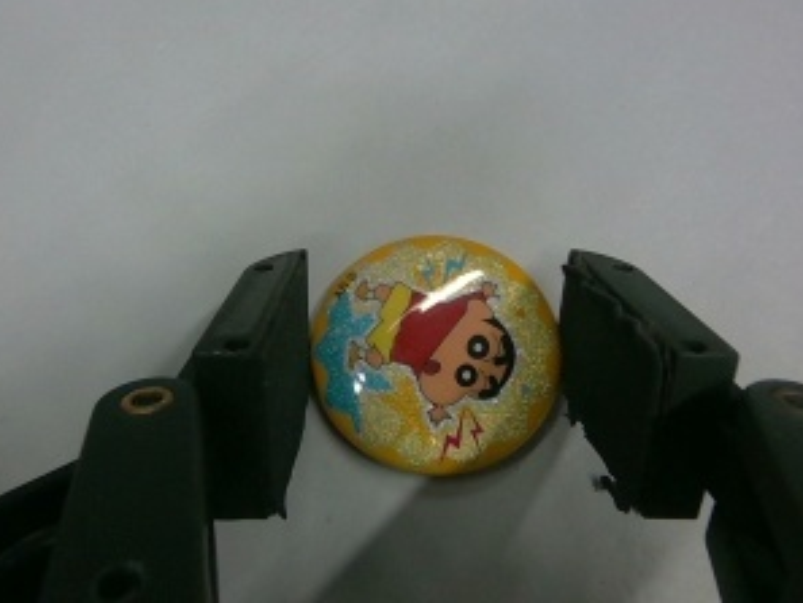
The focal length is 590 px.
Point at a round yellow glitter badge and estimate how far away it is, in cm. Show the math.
Location: (433, 325)
Edge pixels: (314, 355), (558, 355)
Apparent size = 558 - 314 = 244 px
Physical size ~ 3.9 cm
Depth = focal length * physical size / apparent size = 590 * 3.9 / 244 = 9.4 cm
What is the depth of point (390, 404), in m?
0.094
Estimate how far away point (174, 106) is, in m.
0.129
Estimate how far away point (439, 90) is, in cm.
13.1
